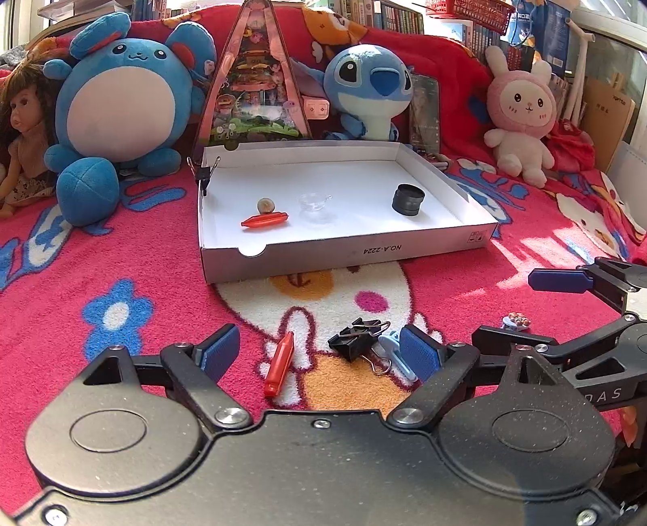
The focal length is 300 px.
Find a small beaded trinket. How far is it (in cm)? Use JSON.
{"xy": [516, 320], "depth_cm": 21.5}
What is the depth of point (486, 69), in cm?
50.2
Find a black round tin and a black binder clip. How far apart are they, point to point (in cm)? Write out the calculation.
Black round tin: pixel (407, 198), depth ≈ 32.8 cm
Black binder clip: pixel (356, 338), depth ≈ 18.7 cm
Difference across the image ≈ 13.8 cm
Depth difference = 32.8 − 18.7 = 14.1 cm
Distance = √(difference across the image² + depth difference²) = √(13.8² + 14.1²) = 19.7 cm
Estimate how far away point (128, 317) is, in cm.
18.8
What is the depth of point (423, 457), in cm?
4.6
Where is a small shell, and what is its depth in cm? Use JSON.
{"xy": [266, 205], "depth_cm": 28.8}
